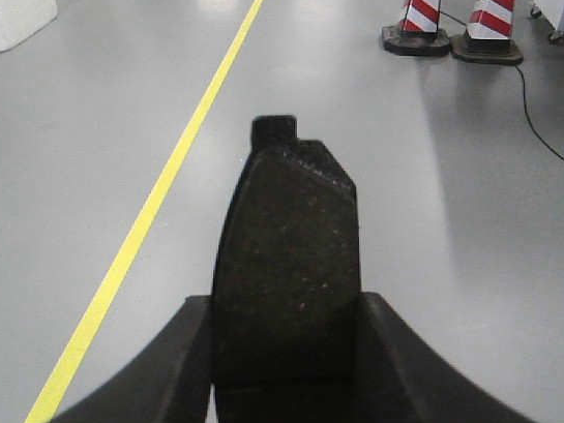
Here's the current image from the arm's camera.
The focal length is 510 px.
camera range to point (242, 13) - 329 cm
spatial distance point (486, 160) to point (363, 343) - 208 cm
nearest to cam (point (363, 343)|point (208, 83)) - point (363, 343)
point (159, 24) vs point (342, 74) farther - point (159, 24)
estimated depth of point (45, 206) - 174 cm
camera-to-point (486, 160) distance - 203 cm
